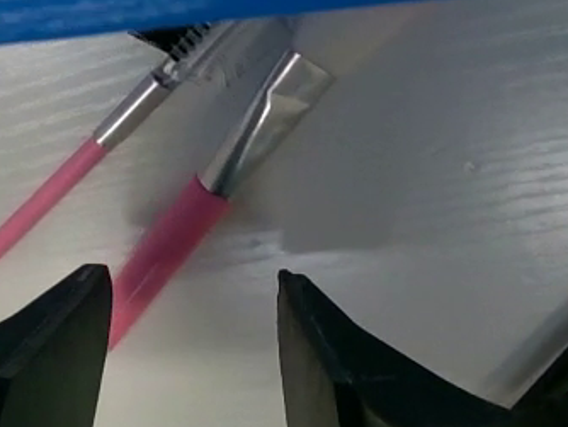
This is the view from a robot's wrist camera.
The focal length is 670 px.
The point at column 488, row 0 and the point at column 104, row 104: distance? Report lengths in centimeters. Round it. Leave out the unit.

8

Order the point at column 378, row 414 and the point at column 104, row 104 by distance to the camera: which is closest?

point at column 378, row 414

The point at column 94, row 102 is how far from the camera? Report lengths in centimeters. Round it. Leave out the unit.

15

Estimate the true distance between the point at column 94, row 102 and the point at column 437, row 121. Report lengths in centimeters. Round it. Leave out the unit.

8

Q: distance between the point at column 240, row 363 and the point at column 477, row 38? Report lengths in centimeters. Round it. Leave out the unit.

10

